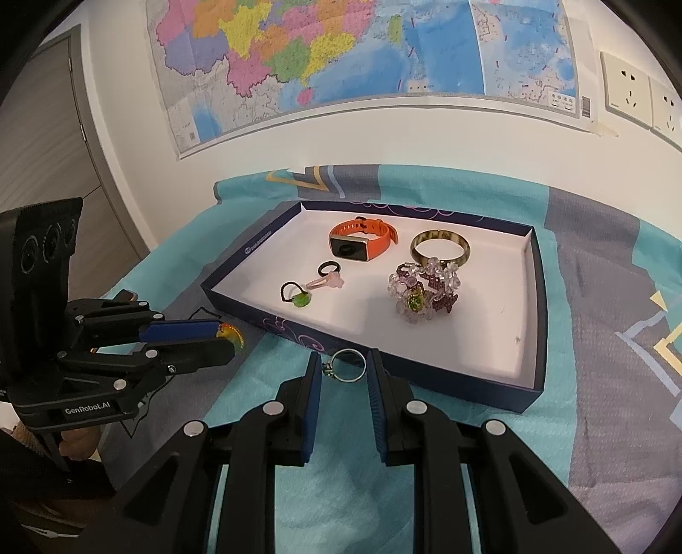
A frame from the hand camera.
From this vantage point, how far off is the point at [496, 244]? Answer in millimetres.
Maybe 244 millimetres.
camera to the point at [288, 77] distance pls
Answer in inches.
Approximately 12.7 inches.
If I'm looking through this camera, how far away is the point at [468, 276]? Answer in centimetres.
Around 22.2 centimetres.
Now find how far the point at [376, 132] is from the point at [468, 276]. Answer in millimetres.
Best guess: 268 millimetres.
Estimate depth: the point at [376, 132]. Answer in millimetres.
341 millimetres, roughly.
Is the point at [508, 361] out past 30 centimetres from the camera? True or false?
false
